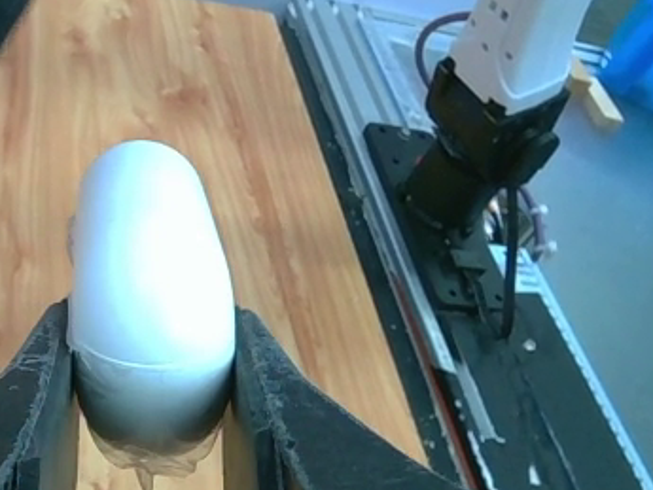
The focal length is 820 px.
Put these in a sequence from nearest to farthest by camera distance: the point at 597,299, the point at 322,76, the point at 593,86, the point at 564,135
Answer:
the point at 597,299 → the point at 322,76 → the point at 564,135 → the point at 593,86

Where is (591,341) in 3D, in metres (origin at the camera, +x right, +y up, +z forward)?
(0.195, -0.072, 0.668)

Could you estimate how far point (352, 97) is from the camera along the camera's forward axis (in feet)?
2.534

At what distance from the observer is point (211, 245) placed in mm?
121

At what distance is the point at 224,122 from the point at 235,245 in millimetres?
137

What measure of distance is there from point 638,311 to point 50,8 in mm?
552

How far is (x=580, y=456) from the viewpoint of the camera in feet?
1.895

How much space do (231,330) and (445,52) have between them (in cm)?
83.3

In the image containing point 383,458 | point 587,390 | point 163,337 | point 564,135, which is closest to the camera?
point 383,458

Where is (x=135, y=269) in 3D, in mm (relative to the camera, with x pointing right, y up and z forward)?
(-26, -3, 110)

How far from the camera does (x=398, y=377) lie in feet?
1.836

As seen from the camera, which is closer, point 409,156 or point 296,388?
point 296,388

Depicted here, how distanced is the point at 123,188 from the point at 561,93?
496 mm

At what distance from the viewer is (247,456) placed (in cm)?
9.4

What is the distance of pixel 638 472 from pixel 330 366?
21.8 centimetres

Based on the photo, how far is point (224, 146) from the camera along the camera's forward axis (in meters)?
0.645

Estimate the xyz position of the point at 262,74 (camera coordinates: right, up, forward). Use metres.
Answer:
(-0.059, 0.154, 0.739)

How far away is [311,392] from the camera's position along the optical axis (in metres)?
0.103

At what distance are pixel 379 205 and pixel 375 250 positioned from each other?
4.4 cm

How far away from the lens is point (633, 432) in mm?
618

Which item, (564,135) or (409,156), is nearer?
(409,156)

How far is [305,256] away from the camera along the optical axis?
1.969 feet

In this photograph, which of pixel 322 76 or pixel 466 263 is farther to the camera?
pixel 322 76
